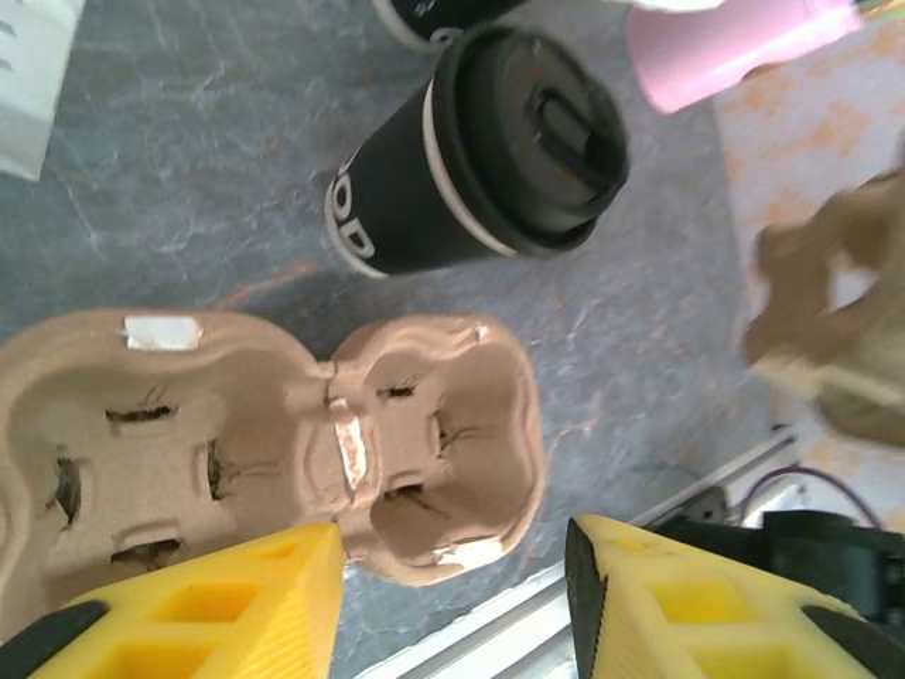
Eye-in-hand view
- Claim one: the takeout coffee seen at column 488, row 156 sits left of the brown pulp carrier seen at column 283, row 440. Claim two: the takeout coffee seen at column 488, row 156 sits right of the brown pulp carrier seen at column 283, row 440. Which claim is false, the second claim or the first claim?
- The first claim
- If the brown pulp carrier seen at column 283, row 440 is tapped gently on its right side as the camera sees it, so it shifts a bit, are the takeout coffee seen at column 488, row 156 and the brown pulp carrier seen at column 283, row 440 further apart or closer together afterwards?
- Further apart
